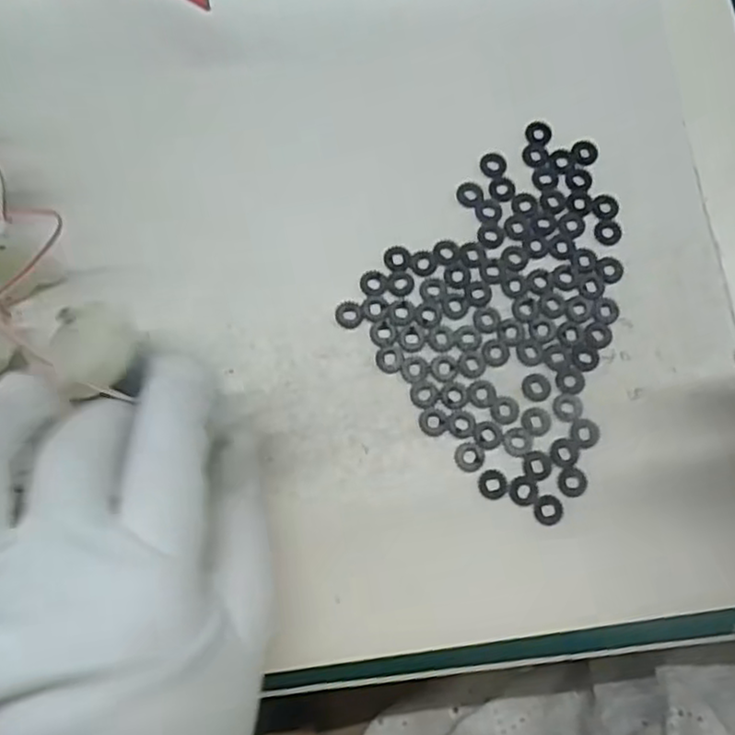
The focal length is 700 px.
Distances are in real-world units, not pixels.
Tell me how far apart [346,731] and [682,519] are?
0.222m

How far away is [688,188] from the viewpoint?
0.281 m

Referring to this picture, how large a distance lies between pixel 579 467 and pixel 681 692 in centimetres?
10.1

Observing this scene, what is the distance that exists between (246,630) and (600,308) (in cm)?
17.2

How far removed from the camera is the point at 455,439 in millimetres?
253

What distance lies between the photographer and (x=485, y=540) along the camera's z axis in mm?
246

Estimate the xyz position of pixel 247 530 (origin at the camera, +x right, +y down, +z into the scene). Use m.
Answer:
(-0.037, 0.050, 0.214)

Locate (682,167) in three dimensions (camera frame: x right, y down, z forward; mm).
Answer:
(128, -81, 283)

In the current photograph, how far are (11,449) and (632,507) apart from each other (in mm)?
201

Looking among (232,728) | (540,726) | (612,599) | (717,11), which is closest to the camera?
(232,728)

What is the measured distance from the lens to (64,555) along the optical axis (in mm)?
172

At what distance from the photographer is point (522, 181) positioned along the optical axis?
0.917 feet

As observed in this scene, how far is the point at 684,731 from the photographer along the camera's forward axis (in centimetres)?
25.7

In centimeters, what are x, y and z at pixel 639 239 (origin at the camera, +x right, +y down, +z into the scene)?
(10.7, -5.0, 27.5)

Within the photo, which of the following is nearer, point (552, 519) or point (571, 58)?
point (552, 519)

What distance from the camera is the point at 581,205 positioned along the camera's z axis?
0.277m

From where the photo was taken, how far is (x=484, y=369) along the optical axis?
0.261 meters

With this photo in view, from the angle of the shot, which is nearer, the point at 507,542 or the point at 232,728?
the point at 232,728

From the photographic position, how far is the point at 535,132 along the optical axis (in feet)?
0.933

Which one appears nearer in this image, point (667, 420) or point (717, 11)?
point (667, 420)

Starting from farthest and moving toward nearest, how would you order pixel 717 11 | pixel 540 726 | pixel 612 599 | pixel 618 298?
pixel 540 726, pixel 717 11, pixel 618 298, pixel 612 599

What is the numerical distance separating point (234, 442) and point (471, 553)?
92 mm

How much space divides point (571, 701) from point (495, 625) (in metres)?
0.138
